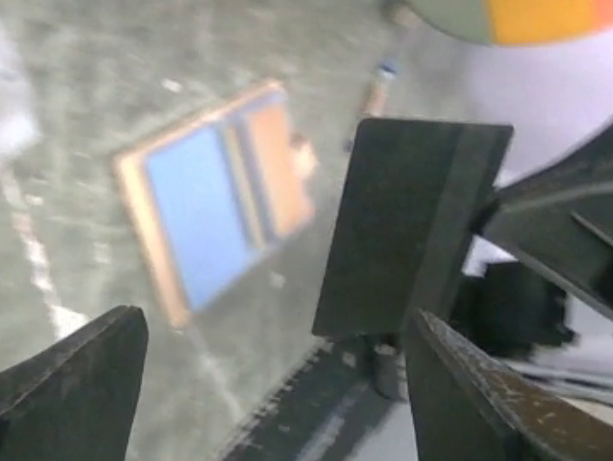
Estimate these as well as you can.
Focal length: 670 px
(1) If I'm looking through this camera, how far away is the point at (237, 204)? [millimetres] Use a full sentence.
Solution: The point at (237, 204) has a depth from the camera of 431 mm.
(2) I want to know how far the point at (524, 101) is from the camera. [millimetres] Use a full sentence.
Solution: The point at (524, 101) appears at a camera distance of 818 mm.
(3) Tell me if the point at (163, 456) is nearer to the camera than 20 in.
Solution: Yes
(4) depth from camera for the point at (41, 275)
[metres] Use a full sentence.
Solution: The point at (41, 275) sits 0.31 m from the camera.
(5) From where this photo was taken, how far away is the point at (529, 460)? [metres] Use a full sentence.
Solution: The range from the camera to the point at (529, 460) is 0.08 m.
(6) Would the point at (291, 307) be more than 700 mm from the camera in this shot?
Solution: No
